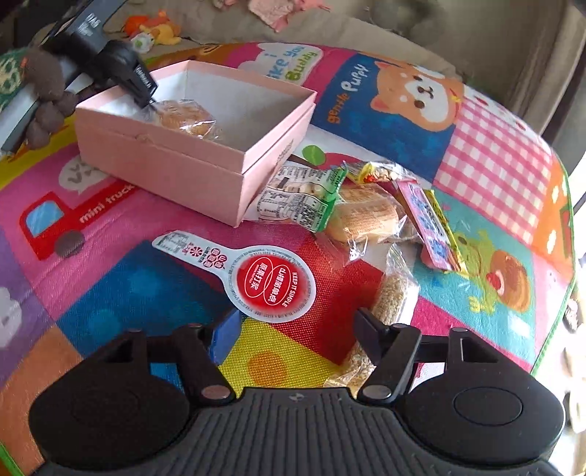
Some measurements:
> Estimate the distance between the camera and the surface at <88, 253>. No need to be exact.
0.16 m
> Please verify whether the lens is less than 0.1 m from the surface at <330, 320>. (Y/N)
N
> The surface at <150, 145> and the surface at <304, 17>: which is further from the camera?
The surface at <304, 17>
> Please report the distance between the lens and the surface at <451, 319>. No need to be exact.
0.21 m
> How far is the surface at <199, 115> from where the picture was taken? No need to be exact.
0.25 m
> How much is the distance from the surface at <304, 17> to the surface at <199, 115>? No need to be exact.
0.97 m
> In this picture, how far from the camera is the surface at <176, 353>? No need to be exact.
0.07 m
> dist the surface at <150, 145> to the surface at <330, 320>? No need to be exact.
0.19 m
